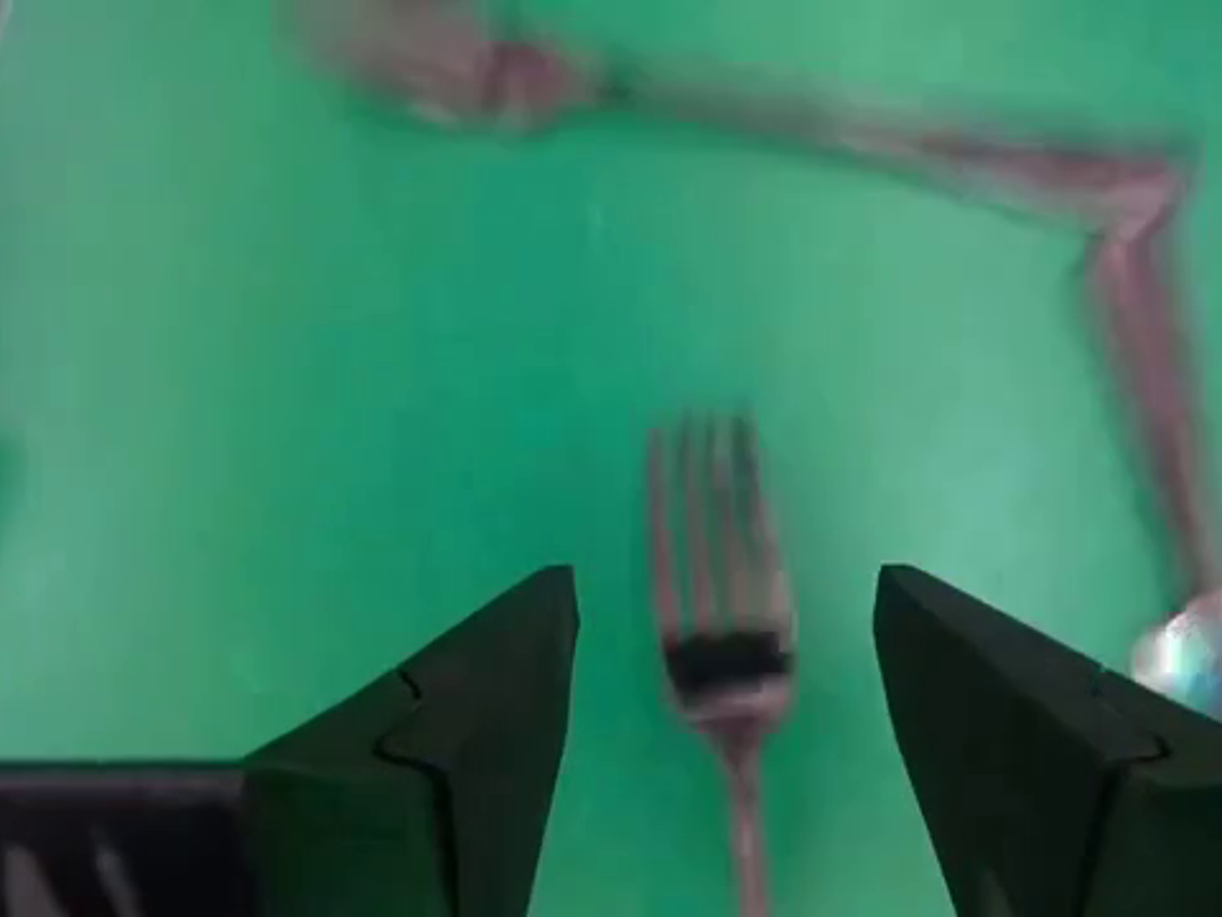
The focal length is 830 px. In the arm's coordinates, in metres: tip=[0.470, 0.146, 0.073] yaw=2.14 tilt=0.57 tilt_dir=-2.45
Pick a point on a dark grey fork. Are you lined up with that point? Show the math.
Dark grey fork: at (719, 612)
Going straight down, the gripper lands at: (711, 613)
Offset right in the image: about 0.001 m
Offset up in the image: about 0.000 m
Image right, in the arm's axes = (cos(yaw), sin(yaw)) = (cos(2.14), sin(2.14)) = (-0.539, 0.842)
Image up, in the arm's axes = (-sin(yaw), cos(yaw)) = (-0.842, -0.539)
Move = offset right * image right + offset up * image up = 0.001 * (-0.539, 0.842) + 0.000 * (-0.842, -0.539) = (-0.001, 0.001) m
Target = tip + move = (0.470, 0.146) + (-0.001, 0.001) = (0.469, 0.147) m
Length of the move = sqrt((-0.001)^2 + 0.001^2) = 0.001 m
Lined up (within 0.02 m)? 0.001 < 0.02, so yes
